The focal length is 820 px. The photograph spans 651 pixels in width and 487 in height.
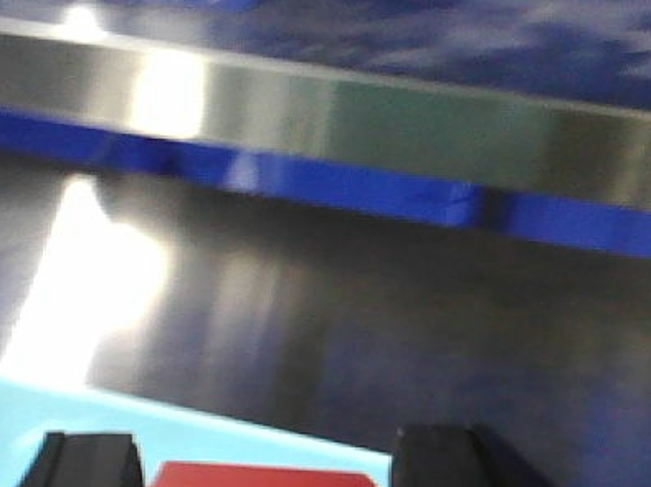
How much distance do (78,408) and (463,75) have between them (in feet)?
0.913

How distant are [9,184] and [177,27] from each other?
160mm

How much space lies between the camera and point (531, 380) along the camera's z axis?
1.412 feet

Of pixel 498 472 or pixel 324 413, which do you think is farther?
pixel 324 413

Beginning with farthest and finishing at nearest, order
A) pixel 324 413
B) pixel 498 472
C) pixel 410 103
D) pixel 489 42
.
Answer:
pixel 489 42 > pixel 410 103 > pixel 324 413 > pixel 498 472

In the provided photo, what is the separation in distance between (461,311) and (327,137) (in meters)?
0.125

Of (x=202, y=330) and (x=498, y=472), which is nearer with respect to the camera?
(x=498, y=472)

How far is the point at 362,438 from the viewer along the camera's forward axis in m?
0.401

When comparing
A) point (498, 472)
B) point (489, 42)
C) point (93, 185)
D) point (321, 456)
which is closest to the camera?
point (498, 472)

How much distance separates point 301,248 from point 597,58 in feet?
0.660

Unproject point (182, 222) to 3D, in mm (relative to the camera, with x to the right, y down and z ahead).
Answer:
(-92, -14, 520)

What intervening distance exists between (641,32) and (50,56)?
35.7 centimetres

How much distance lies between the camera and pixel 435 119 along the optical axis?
0.450 metres

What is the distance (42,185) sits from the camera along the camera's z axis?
54.2cm

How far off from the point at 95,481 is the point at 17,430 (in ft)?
0.797

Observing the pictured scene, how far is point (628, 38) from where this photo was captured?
0.506 metres

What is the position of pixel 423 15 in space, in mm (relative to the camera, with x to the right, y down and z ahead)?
(61, -144, 527)

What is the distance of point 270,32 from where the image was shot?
0.495m

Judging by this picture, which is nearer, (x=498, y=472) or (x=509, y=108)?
(x=498, y=472)

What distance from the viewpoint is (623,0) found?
0.552 m

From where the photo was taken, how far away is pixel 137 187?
546 millimetres

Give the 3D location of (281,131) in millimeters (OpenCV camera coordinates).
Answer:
(-25, -66, 477)

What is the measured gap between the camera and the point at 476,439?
107mm
